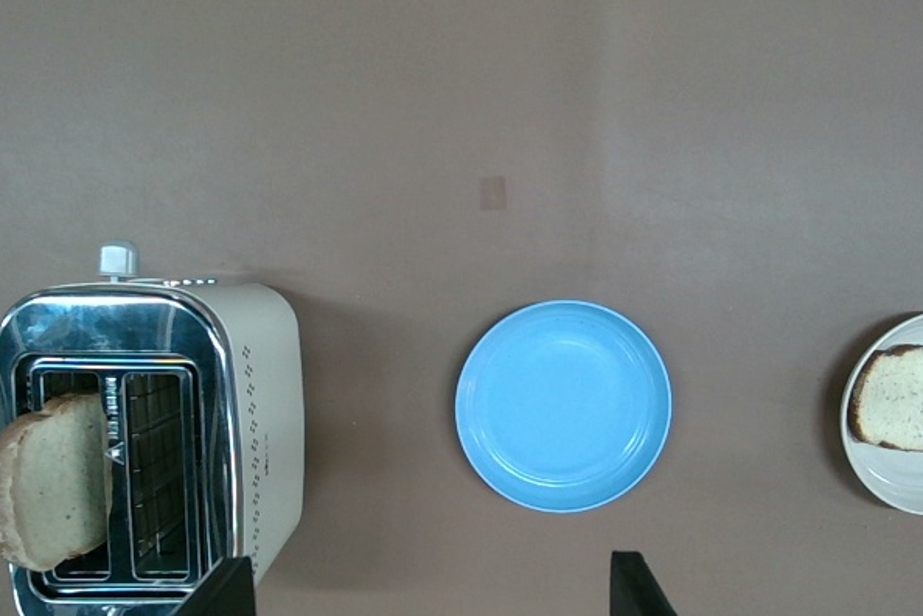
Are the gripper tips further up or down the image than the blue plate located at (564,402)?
The gripper tips are further down in the image.

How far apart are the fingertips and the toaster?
It measures 279mm.

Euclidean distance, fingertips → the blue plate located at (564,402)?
415mm from the fingertips.

